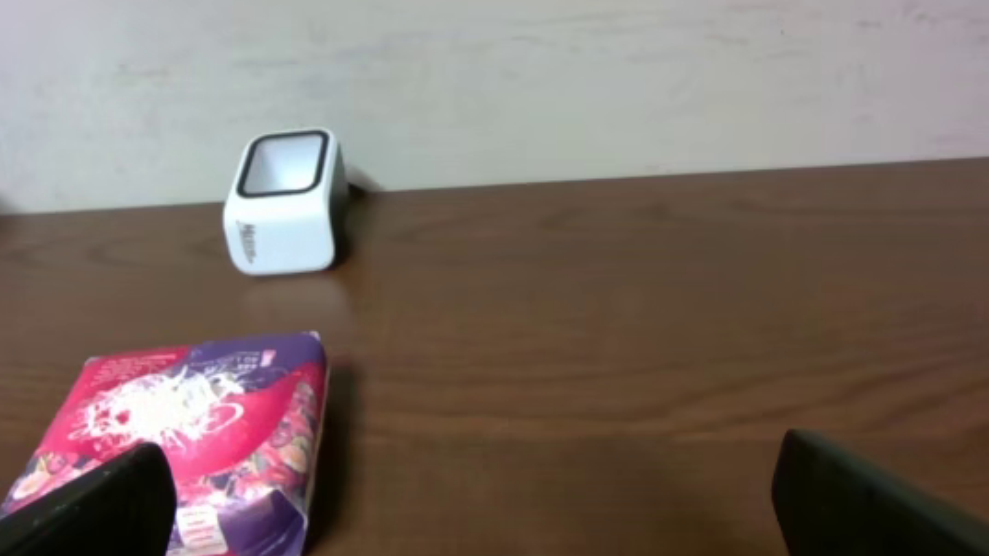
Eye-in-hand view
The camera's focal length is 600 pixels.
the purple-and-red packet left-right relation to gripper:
left
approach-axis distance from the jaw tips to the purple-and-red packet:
154 mm
